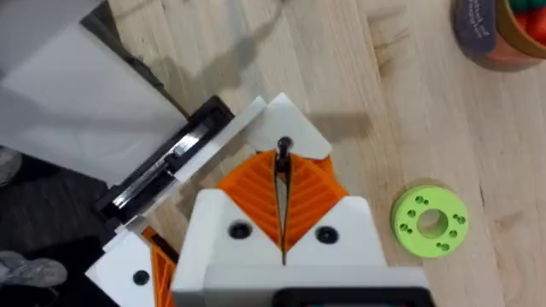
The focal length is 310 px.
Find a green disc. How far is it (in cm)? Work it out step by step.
Position in the image: (429, 241)
Endpoints: (392, 221), (467, 221)
Size in pixels = 467 - 392 = 75 px
Actual size ≈ 9.1 cm
Depth = focal length × actual size / size in pixels = 310 × 9.1 / 75 = 37.6 cm
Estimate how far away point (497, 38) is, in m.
0.31
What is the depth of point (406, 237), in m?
0.38
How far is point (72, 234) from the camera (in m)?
1.33
